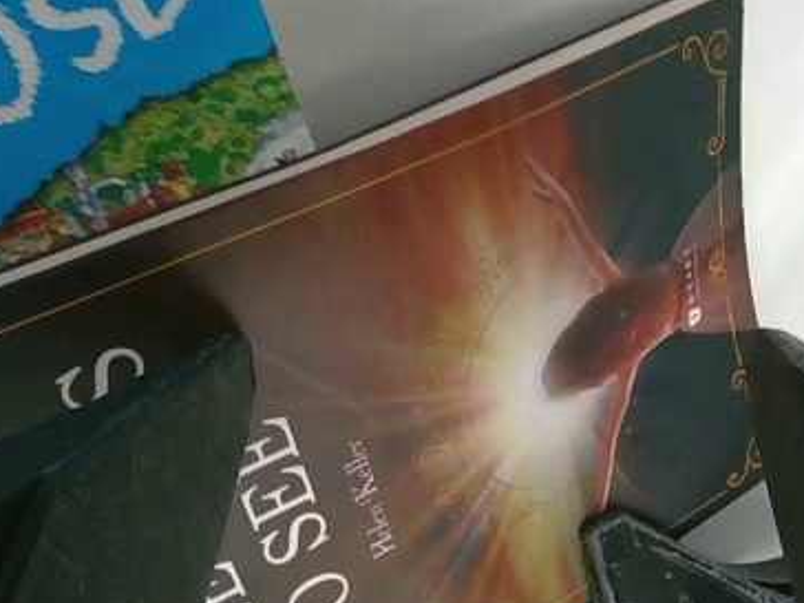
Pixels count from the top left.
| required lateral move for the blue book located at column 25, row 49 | Left. |
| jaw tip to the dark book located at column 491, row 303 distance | 0.03 m. |
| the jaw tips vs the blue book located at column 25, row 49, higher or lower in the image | Lower. |
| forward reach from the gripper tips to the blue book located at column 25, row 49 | 0.02 m. |
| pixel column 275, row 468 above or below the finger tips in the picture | Below. |
